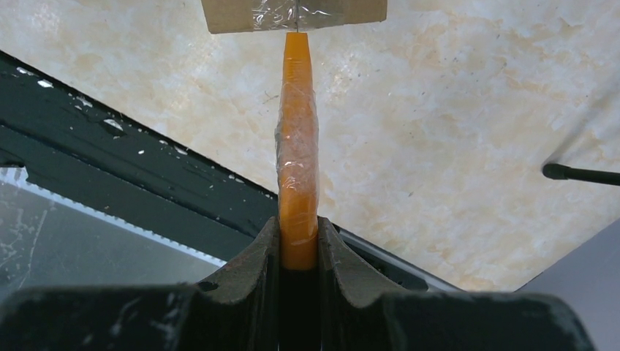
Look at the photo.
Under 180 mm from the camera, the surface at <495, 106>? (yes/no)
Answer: No
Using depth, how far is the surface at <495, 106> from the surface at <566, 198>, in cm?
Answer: I'd say 18.9 cm.
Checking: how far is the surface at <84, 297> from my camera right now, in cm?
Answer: The depth is 3.2 cm.
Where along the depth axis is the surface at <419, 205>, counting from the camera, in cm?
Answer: Looks like 39.2 cm.
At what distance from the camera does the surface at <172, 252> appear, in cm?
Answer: Close to 39.1 cm.
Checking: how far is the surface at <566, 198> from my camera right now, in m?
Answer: Its depth is about 0.405 m.
